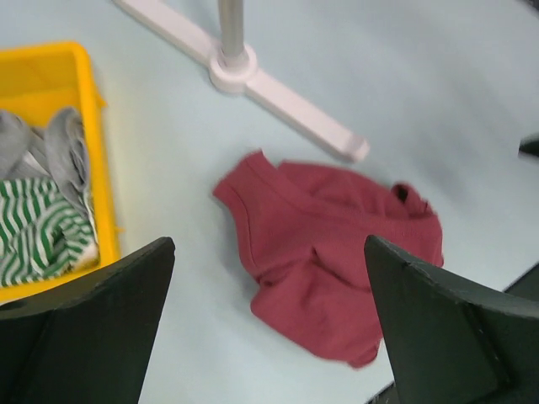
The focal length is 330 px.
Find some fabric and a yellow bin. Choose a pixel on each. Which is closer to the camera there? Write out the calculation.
Fabric: at (306, 218), depth ≈ 31.8 cm
Yellow bin: at (47, 77), depth ≈ 36.2 cm
Compare the depths: 31.8 < 36.2
Answer: fabric
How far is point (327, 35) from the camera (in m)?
0.422
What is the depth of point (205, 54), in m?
0.388
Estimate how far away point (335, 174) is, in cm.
34.9
